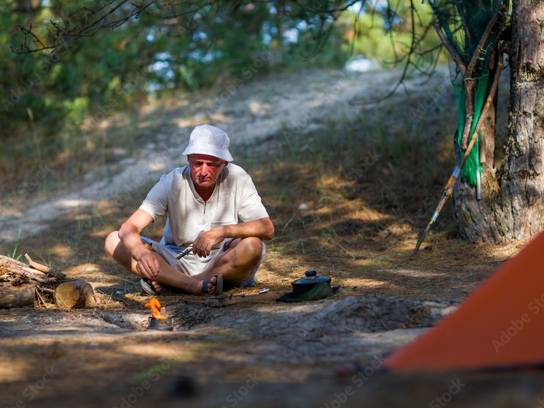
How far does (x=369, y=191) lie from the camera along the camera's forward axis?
5.49 meters

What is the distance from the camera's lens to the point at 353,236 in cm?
477

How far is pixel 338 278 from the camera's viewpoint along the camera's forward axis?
3.52 metres

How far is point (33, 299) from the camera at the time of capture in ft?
10.3

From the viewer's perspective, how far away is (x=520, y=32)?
12.1ft

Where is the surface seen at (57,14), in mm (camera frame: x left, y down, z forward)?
(3116, -2760, 7411)

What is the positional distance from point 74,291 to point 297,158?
3.65m

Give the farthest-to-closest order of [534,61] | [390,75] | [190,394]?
[390,75] > [534,61] > [190,394]

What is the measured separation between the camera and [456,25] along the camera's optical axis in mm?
4012

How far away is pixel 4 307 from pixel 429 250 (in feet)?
10.2

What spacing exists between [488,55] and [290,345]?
295 centimetres

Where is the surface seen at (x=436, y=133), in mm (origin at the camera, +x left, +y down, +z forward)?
(-1912, -817, 5880)

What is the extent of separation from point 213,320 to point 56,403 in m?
1.39

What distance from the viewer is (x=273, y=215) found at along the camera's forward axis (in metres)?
5.34

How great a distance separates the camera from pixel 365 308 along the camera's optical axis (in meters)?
2.37

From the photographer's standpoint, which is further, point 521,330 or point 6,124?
point 6,124

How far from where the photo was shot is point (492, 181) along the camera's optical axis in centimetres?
401

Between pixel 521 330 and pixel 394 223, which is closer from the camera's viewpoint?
pixel 521 330

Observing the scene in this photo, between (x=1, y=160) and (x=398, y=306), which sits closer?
(x=398, y=306)

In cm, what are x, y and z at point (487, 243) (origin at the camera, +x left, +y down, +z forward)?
(-170, 31, 399)

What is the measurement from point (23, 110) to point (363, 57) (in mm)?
7529

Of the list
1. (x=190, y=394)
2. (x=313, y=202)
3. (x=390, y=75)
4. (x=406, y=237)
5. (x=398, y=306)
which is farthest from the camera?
(x=390, y=75)

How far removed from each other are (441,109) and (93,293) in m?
5.03
